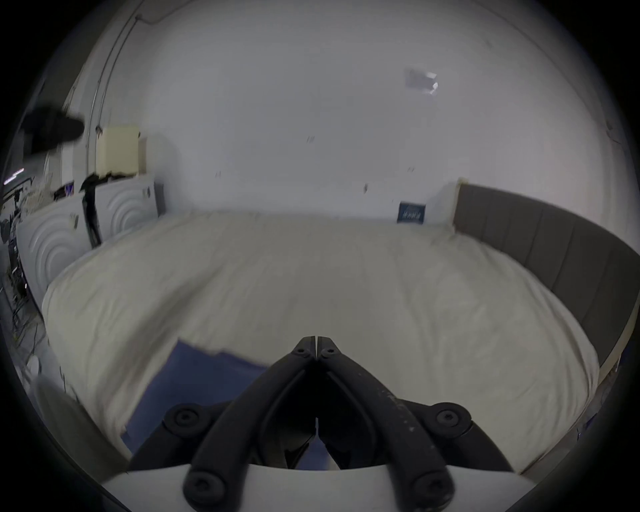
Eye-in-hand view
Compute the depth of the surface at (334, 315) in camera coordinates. About 13.0 in.
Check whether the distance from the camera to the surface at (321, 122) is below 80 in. Yes.
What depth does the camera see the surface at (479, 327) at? About 10.9 in.
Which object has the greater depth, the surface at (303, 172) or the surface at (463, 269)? The surface at (303, 172).
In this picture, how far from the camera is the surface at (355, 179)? About 41.5 in.
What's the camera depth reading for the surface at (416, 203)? About 41.8 in.
